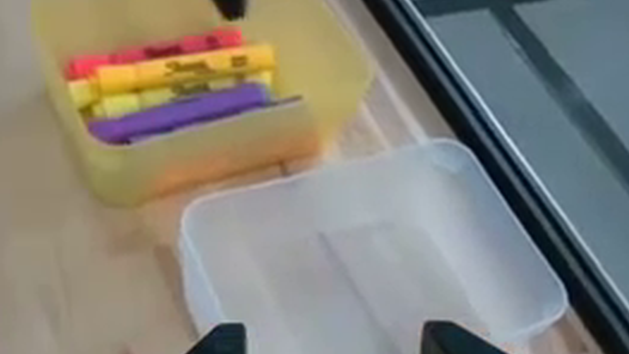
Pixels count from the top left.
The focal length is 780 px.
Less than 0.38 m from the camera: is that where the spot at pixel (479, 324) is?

No.

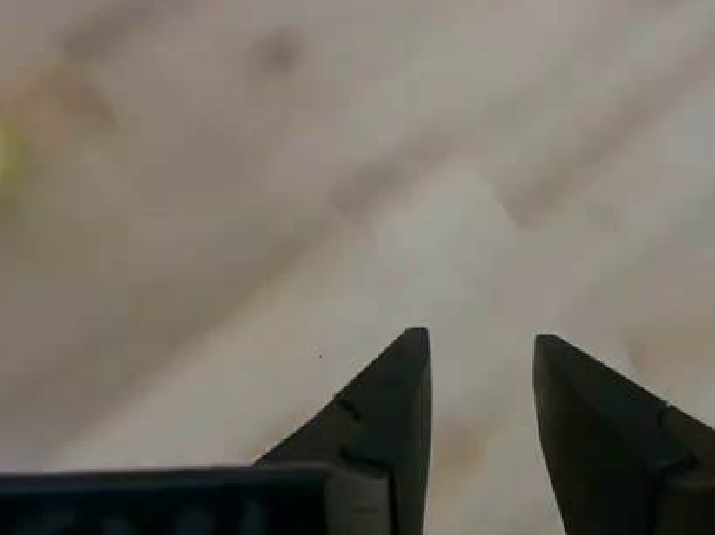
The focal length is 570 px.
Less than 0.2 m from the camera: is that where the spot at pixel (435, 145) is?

No.

